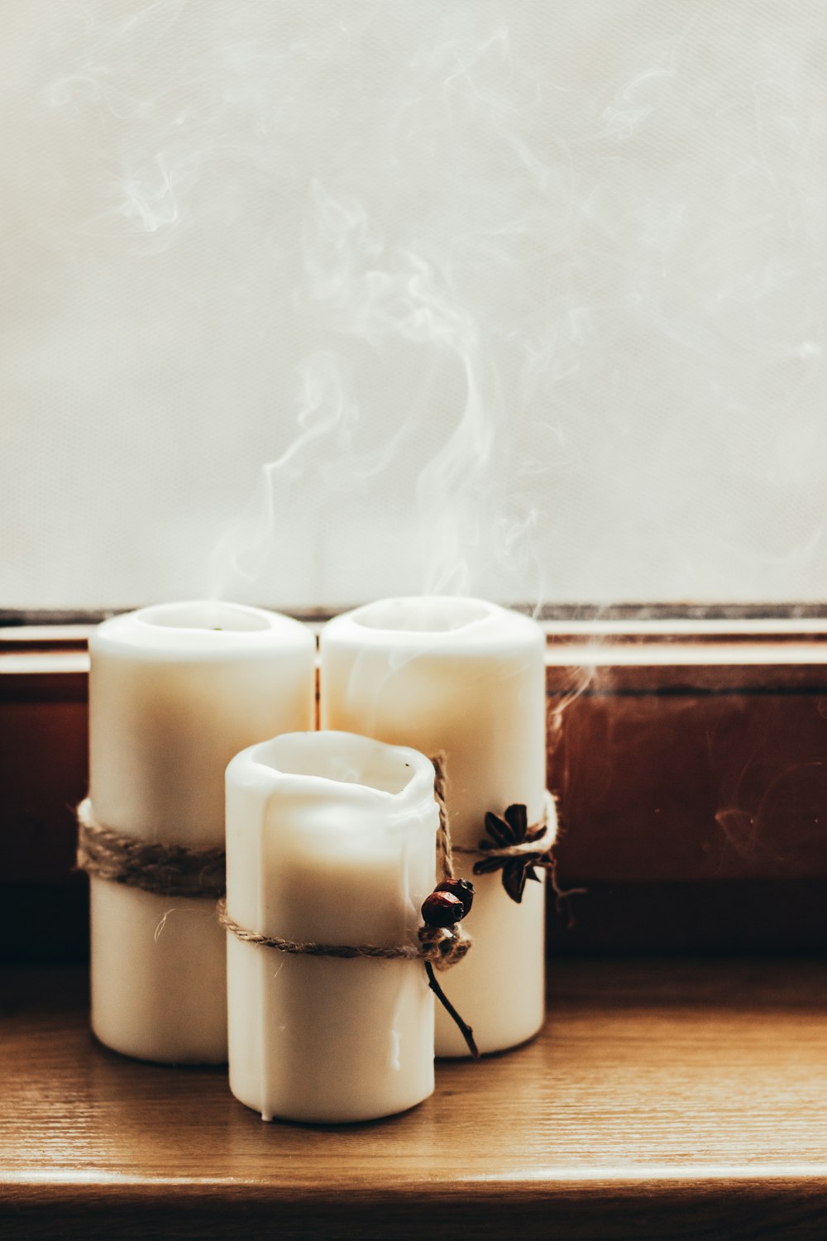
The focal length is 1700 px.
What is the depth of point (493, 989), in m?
0.543
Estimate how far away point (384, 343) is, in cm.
60.1
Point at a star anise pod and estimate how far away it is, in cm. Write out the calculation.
Position in the image: (504, 840)
Edges: (509, 807), (517, 903)
Size in the image = √((517 - 509)² + (903 - 807)²) = 96 px
Actual size ≈ 3.0 cm
Depth = focal length × actual size / size in the image = 1700 × 3.0 / 96 = 53.1 cm
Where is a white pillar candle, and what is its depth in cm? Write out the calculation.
Position in the image: (179, 799)
Edges: (141, 1056), (205, 602)
Size in the image = √((205 - 141)² + (1056 - 602)²) = 458 px
Actual size ≈ 14.3 cm
Depth = focal length × actual size / size in the image = 1700 × 14.3 / 458 = 53.1 cm
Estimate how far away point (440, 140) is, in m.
0.590
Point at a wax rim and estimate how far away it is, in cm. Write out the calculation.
Position in the image: (332, 783)
Edges: (232, 761), (432, 781)
Size in the image = √((432 - 232)² + (781 - 761)²) = 201 px
Actual size ≈ 5.9 cm
Depth = focal length × actual size / size in the image = 1700 × 5.9 / 201 = 49.9 cm
